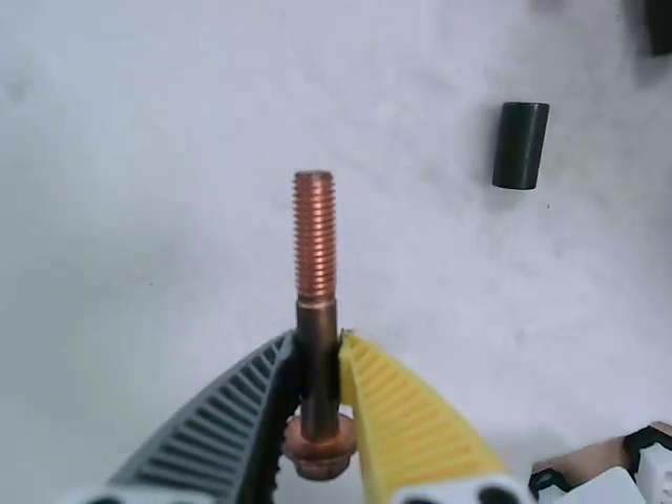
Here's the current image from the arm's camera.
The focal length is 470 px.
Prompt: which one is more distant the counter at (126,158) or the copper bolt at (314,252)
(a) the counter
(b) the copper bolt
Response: a

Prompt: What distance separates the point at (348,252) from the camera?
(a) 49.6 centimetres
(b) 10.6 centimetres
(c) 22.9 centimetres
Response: c

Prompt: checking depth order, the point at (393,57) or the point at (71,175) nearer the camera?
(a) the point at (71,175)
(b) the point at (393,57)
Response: b

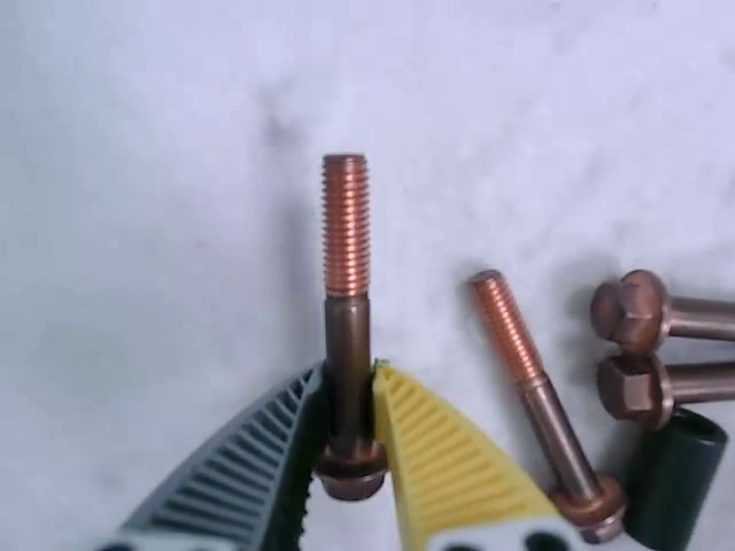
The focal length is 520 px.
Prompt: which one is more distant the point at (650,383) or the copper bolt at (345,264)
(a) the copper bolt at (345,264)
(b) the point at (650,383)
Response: b

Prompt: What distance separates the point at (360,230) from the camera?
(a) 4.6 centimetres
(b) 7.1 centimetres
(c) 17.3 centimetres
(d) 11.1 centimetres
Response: d

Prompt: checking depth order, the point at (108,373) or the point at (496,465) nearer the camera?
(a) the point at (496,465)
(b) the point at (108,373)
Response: a

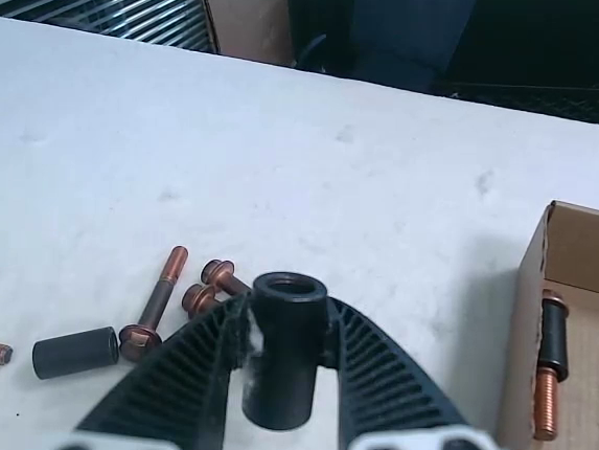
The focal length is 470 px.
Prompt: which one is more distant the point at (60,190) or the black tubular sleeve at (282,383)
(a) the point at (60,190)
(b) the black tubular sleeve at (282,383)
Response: a

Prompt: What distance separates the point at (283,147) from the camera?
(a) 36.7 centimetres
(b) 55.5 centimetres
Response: a

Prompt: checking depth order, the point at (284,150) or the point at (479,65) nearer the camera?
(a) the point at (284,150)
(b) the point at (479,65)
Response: a

